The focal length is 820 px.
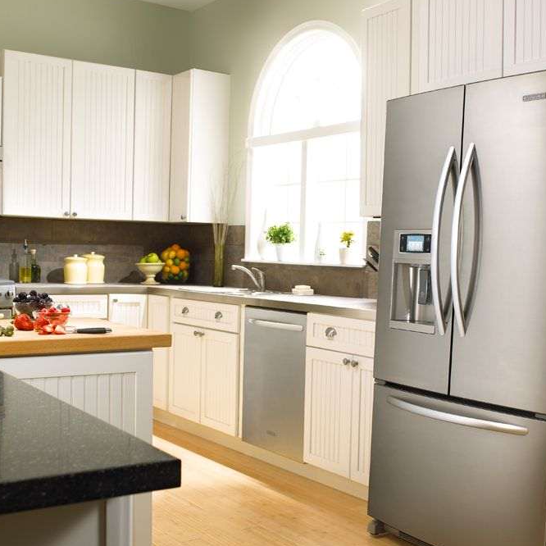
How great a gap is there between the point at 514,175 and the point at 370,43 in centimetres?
143

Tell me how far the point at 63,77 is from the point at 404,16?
2676 millimetres

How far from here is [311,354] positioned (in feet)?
13.1

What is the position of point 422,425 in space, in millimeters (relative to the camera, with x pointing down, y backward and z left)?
(571, -3047, -562)

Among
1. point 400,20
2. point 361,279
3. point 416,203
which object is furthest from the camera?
point 361,279

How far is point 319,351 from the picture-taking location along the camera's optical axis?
3.93 metres

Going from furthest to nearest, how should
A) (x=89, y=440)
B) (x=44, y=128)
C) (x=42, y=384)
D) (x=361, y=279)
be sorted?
(x=44, y=128), (x=361, y=279), (x=42, y=384), (x=89, y=440)

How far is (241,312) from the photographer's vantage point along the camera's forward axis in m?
4.54

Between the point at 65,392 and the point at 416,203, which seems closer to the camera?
the point at 65,392

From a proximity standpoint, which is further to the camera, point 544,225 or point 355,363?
point 355,363

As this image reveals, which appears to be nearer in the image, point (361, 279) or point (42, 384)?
point (42, 384)

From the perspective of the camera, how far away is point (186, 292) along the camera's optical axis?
16.6ft

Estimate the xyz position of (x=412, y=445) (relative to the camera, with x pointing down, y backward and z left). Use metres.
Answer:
(0.66, -3.09, -0.53)

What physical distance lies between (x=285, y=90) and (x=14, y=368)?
3.58m

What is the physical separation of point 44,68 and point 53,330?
3.46m

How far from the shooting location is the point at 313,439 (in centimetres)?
398

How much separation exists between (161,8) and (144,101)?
90 centimetres

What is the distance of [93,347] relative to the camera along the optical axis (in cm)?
235

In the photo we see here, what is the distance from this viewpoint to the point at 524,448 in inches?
106

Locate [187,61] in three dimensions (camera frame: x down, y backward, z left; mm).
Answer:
(-1613, -6375, 654)

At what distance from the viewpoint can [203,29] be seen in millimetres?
6183

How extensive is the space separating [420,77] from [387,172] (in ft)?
1.44

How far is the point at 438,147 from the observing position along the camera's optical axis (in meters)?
3.04
